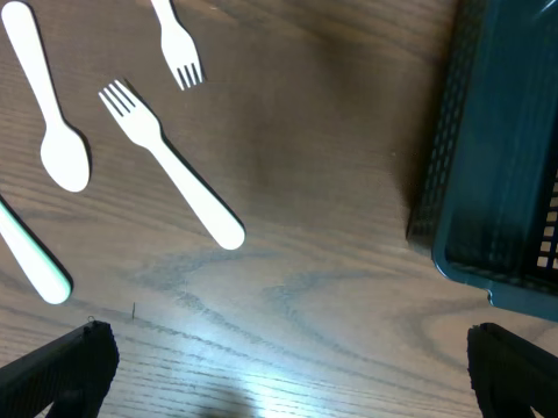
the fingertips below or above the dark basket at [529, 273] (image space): below
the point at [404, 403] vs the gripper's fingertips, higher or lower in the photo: lower
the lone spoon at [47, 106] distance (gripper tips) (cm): 30
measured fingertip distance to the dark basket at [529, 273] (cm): 29
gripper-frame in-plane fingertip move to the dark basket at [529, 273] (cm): right: 20 and down: 11
